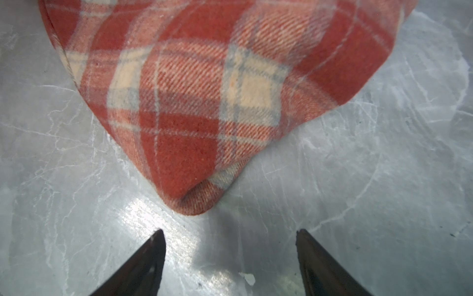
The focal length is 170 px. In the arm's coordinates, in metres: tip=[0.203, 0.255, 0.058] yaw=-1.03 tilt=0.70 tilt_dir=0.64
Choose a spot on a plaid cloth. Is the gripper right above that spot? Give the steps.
Plaid cloth: at (199, 78)
Going straight down, the gripper lands at: (234, 220)
Error right in the picture: about -0.014 m
Error up in the picture: about 0.080 m
Picture right, in the arm's axes = (cos(yaw), sin(yaw)) = (cos(-1.03), sin(-1.03)) = (0.515, -0.857)
Picture up, in the arm's axes = (-sin(yaw), cos(yaw)) = (0.857, 0.515)
Move = error right * picture right + error up * picture up = -0.014 * (0.515, -0.857) + 0.080 * (0.857, 0.515) = (0.061, 0.053) m
Goal = tip + move = (0.203, 0.255) + (0.061, 0.053) = (0.264, 0.308) m
Length of the move = sqrt(0.061^2 + 0.053^2) = 0.081 m
Lined up (within 0.02 m)? 0.081 >= 0.02, so no
